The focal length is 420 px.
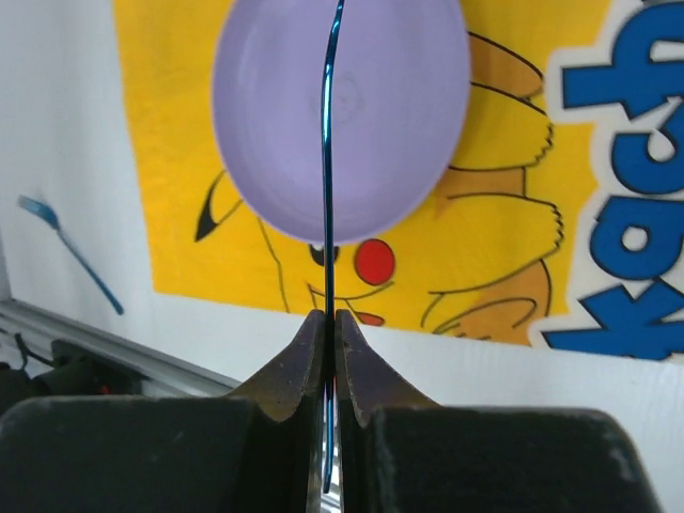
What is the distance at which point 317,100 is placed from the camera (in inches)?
11.85

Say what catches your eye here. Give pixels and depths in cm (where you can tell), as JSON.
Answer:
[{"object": "plate", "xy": [395, 107], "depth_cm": 27.2}, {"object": "spoon", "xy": [328, 160]}]

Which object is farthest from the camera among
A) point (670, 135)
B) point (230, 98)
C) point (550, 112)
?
point (230, 98)

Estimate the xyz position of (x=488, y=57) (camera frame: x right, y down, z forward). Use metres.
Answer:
(0.085, -0.117, 0.240)

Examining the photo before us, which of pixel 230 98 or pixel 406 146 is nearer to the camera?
pixel 406 146

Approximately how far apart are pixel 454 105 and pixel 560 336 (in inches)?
5.95

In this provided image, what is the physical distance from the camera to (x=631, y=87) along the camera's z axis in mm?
210

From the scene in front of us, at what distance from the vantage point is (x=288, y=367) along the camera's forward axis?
9.2 centimetres

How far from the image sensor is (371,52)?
0.272m

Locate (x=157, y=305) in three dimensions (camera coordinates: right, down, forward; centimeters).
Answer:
(-20.4, 5.0, 46.1)

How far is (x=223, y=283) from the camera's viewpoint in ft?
1.304

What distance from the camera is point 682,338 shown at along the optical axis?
22.0 cm

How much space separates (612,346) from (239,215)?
29.1 centimetres

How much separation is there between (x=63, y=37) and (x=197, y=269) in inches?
11.90

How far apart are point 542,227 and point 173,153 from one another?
0.326 meters

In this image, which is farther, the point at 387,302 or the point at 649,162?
the point at 387,302

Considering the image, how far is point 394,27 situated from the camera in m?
0.260

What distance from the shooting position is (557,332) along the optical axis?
0.253m
